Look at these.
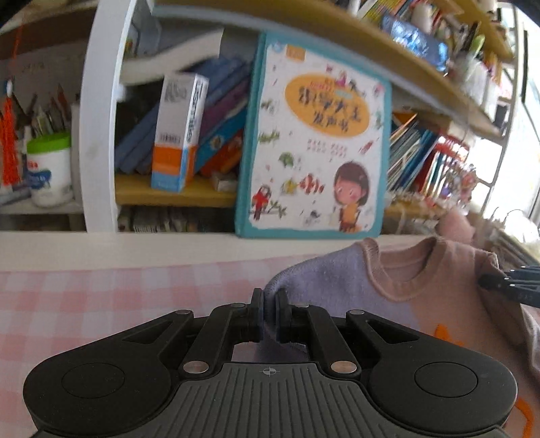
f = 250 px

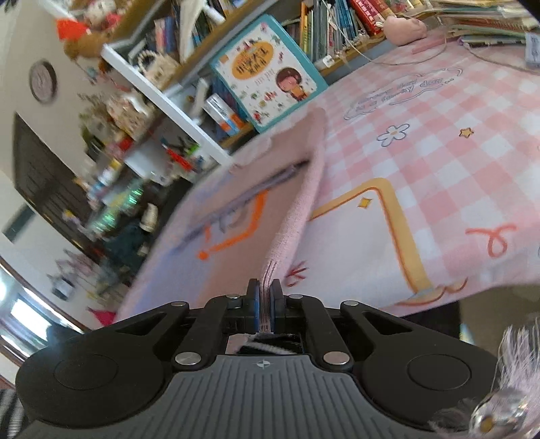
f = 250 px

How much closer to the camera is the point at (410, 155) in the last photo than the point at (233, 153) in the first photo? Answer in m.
0.140 m.

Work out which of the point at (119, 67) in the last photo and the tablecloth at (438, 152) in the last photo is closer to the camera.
The tablecloth at (438, 152) in the last photo.

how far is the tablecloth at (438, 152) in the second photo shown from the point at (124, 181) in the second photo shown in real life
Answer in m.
Roughly 1.489 m.

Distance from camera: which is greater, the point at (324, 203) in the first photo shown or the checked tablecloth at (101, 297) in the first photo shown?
The point at (324, 203) in the first photo shown.

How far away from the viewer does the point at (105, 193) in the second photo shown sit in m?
Roughly 1.176 m.

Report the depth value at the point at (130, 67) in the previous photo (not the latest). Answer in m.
Roughly 0.206 m.

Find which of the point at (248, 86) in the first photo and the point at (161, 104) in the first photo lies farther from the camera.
The point at (248, 86) in the first photo.

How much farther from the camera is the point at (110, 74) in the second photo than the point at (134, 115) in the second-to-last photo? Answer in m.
0.527 m.

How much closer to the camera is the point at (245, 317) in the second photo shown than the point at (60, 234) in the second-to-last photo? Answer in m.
0.135 m.

